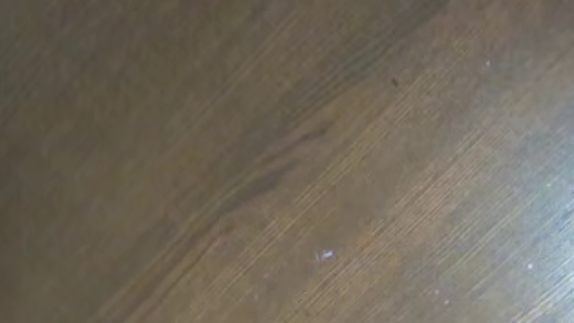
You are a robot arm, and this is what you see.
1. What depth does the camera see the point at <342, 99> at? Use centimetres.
Approximately 41 cm.
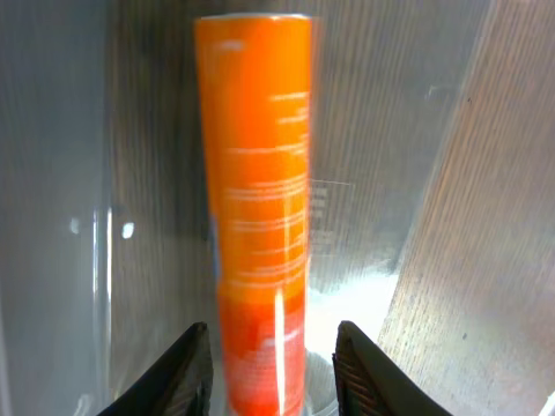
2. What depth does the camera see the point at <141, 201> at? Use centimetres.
Approximately 12 cm.
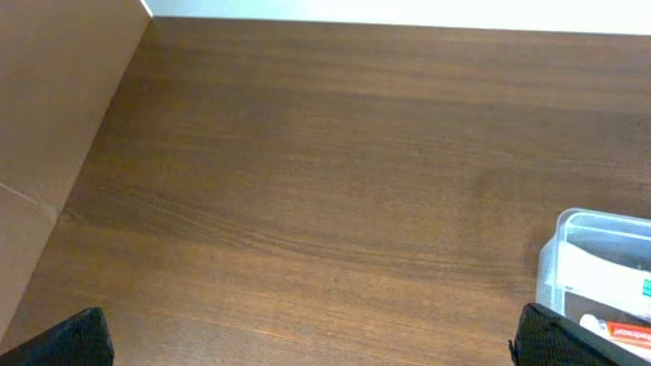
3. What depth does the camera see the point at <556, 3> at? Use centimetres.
Approximately 62 cm.
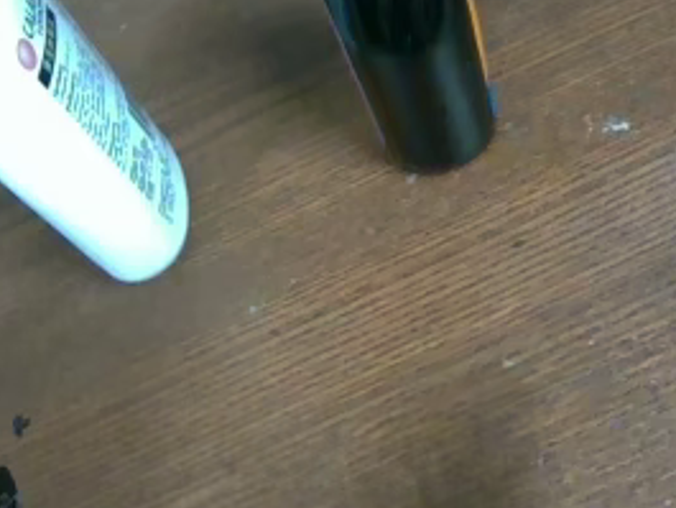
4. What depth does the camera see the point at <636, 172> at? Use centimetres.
Approximately 21 cm.
